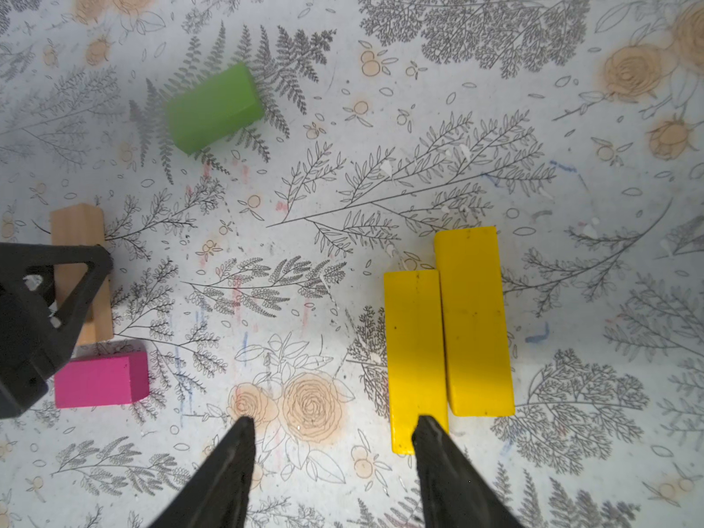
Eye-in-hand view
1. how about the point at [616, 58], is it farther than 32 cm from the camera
No.
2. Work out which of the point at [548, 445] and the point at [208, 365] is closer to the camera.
The point at [548, 445].
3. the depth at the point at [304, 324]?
About 18.4 cm.
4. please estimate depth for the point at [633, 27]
About 17.2 cm.
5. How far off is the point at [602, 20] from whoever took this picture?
About 17.4 cm.
